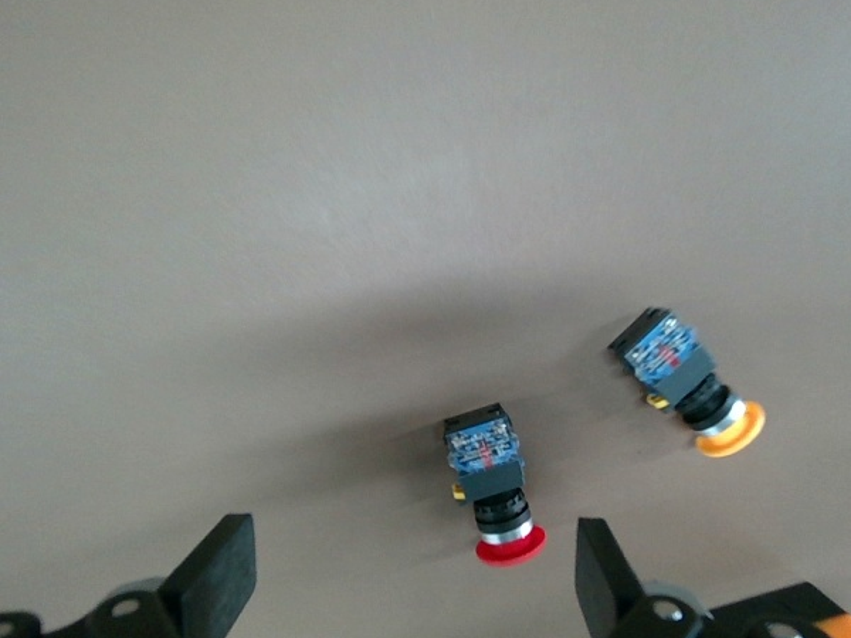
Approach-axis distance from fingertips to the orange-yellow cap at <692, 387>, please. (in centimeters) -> Roughly 11.4 cm.
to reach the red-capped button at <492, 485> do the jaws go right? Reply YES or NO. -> YES
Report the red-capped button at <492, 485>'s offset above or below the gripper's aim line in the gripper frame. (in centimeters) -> You'd move 3.1 cm down.
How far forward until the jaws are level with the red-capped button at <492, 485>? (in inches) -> 4.3 in in the pointing direction.
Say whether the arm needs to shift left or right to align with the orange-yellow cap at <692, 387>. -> Right.
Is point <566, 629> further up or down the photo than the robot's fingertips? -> In the photo, point <566, 629> appears further down.
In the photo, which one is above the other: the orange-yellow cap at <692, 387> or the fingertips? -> In the photo, the orange-yellow cap at <692, 387> is above the fingertips.
